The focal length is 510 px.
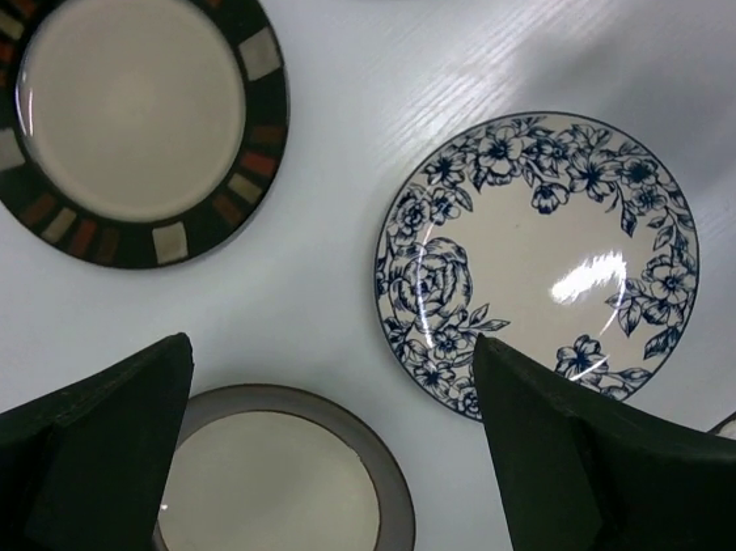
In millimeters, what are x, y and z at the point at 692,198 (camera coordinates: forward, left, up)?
(360, -225, 53)

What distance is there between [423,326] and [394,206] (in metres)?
0.09

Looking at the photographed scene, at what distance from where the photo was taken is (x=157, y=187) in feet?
1.18

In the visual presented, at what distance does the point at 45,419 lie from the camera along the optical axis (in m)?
0.08

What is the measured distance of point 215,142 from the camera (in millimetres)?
354

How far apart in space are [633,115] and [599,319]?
143 mm

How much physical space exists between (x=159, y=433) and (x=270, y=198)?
0.859ft

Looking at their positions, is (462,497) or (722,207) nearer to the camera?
(722,207)

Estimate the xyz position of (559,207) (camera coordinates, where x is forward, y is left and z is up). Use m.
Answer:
(0.362, -0.134, 0.047)

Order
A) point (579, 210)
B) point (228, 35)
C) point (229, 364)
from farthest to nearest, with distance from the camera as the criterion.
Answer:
point (229, 364), point (579, 210), point (228, 35)

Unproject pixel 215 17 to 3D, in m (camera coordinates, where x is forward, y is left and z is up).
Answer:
(0.338, 0.101, 0.171)

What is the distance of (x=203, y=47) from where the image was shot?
1.131ft

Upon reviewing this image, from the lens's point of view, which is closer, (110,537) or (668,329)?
(110,537)

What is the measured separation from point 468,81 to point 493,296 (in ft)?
0.49

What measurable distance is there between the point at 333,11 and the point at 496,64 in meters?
0.12

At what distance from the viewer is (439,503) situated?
0.40 m

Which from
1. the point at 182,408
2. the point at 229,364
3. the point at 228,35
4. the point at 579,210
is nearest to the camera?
the point at 182,408

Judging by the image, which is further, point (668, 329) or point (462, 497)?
point (462, 497)

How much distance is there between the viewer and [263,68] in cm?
33.7

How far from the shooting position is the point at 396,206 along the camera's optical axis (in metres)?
0.35

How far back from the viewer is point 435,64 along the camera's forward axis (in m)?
0.35

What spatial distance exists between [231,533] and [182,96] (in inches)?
13.28

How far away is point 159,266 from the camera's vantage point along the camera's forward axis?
353 mm
